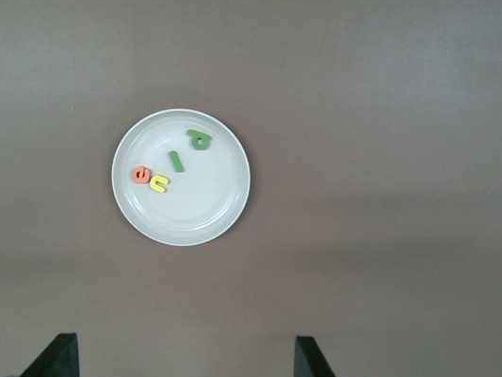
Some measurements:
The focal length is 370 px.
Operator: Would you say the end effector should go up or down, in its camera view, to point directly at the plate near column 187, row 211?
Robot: Up.
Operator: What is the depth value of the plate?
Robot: Approx. 0.558 metres.
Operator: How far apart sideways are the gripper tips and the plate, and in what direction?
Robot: 0.026 metres left.
